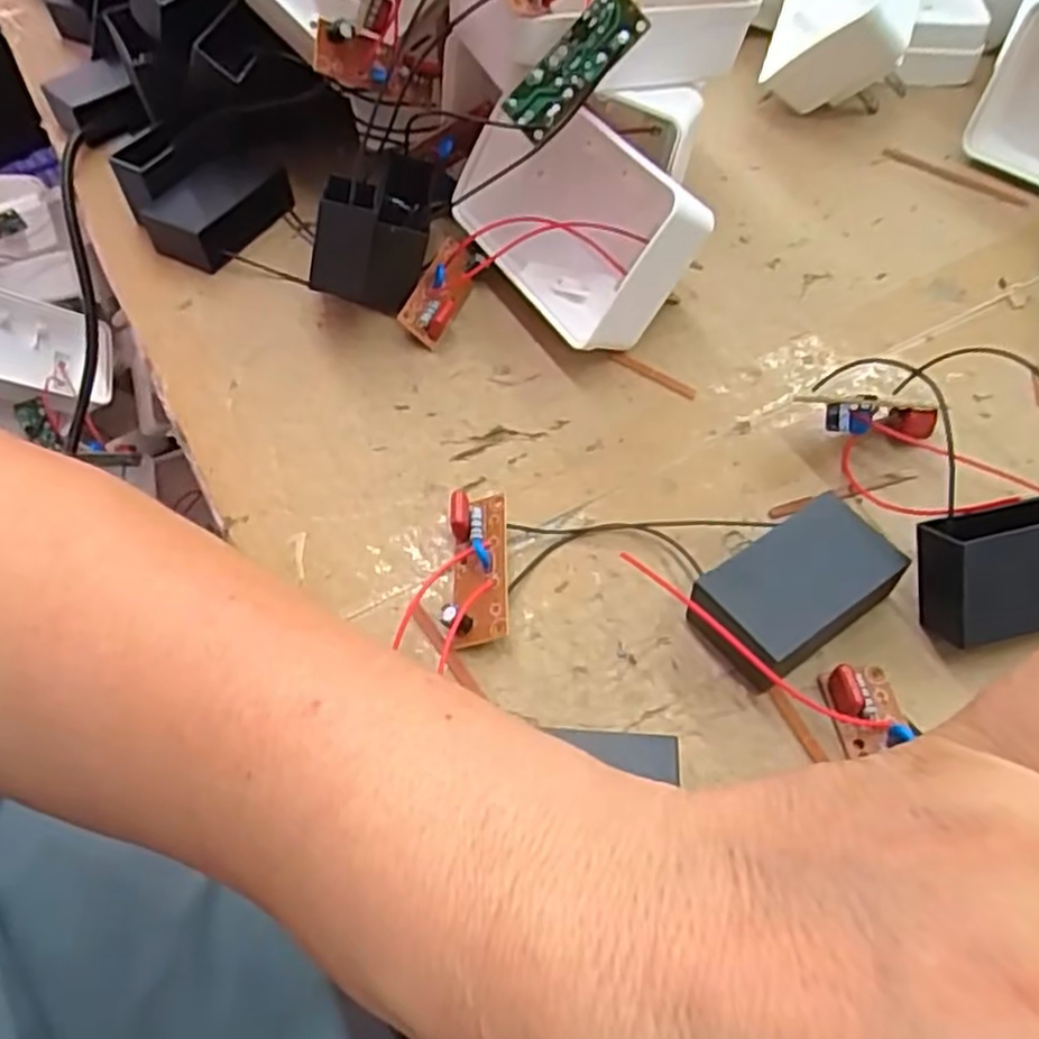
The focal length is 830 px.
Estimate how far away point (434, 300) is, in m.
0.281
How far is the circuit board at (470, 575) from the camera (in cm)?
22.5
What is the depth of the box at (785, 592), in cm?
21.4
